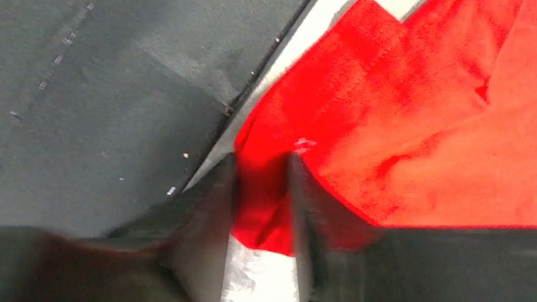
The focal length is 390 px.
L/R offset to the red cloth near 438,119 from the tips? A rough figure will do. Write numbers in words.

right by seven centimetres

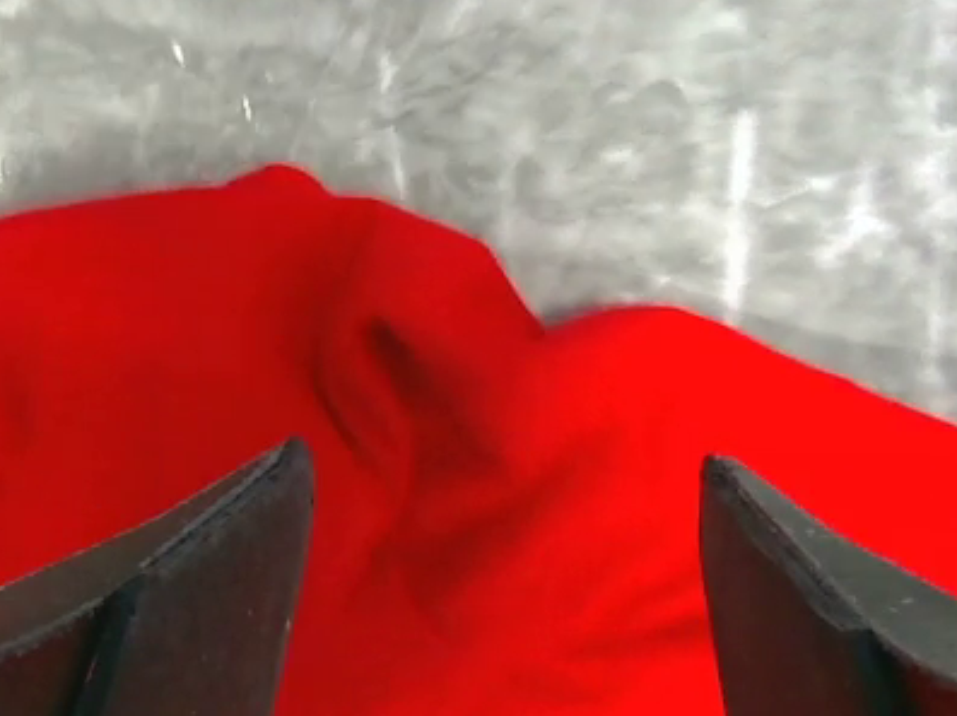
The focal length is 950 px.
L/R offset to the cloth near 1,391 from the tips? A rough figure will do. Write numbers in words.

left by twelve centimetres

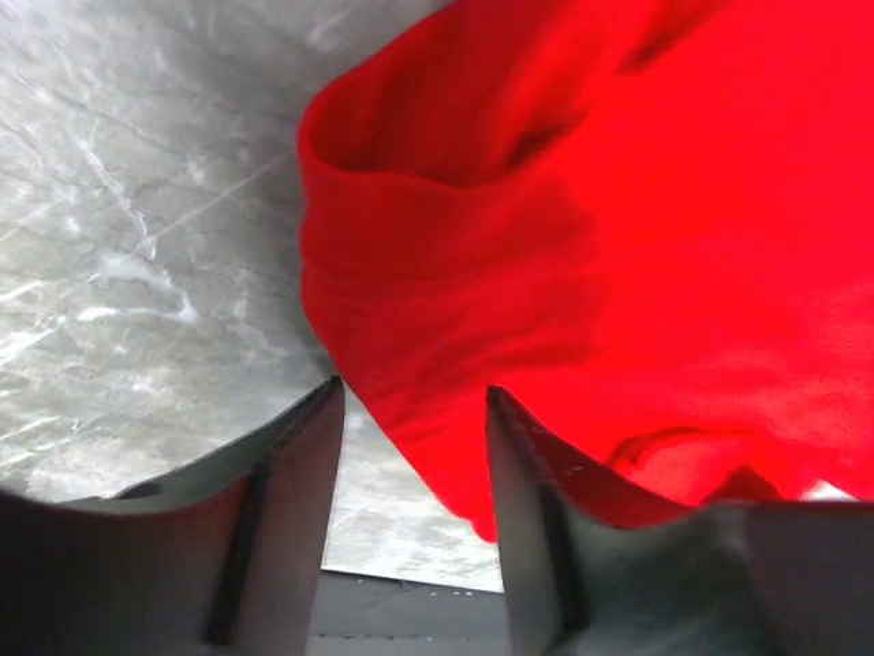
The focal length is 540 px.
L/R offset to the cloth near 596,208 from the tips? A rough figure will do. Write numbers in words.

right by four centimetres

